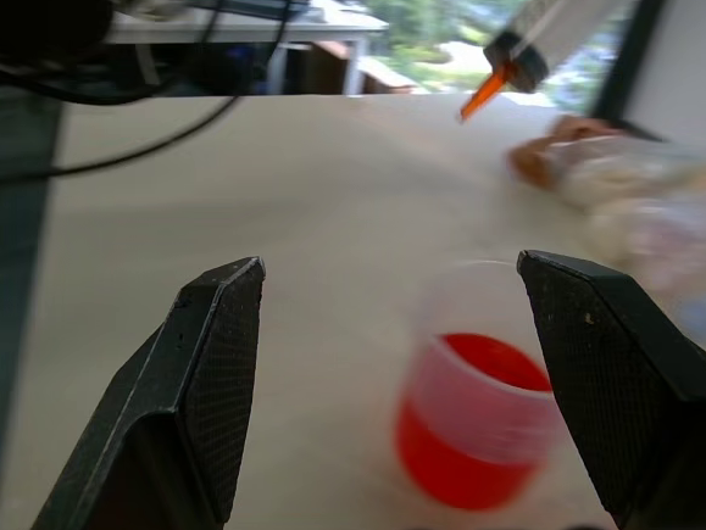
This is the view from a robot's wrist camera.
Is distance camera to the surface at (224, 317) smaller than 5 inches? Yes
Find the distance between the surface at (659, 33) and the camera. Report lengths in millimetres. 787 millimetres
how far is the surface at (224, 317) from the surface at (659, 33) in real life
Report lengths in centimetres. 96.5 centimetres
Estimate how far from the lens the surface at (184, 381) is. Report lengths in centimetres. 6.1 centimetres
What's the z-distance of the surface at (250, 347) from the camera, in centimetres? 8.9 centimetres
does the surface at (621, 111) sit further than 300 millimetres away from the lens Yes
